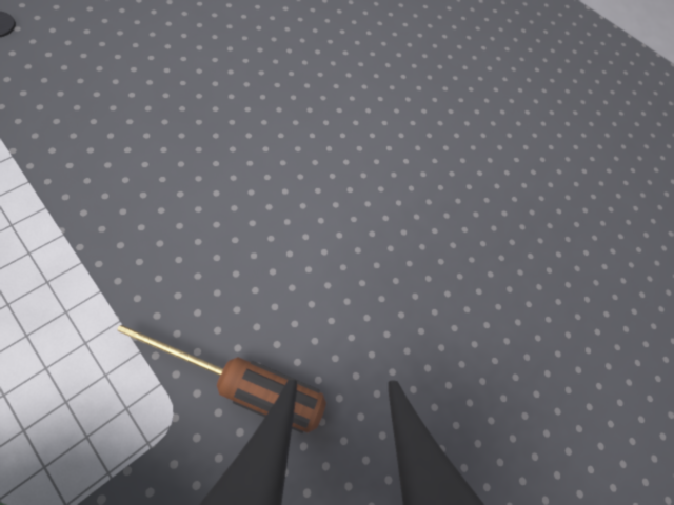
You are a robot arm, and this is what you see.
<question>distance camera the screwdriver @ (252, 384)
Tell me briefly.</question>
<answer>Its depth is about 18.2 cm.</answer>
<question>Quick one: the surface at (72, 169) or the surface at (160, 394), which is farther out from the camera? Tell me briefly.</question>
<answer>The surface at (72, 169) is further.</answer>
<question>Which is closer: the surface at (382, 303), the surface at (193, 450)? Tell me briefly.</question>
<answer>Looks like the surface at (193, 450).</answer>
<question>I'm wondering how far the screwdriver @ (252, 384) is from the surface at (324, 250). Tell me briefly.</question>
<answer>My estimate is 8.5 cm.</answer>
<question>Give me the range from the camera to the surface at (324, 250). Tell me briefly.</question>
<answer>23.1 cm, roughly.</answer>
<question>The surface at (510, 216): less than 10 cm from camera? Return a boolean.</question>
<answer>False</answer>
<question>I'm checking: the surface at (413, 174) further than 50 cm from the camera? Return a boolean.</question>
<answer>False</answer>
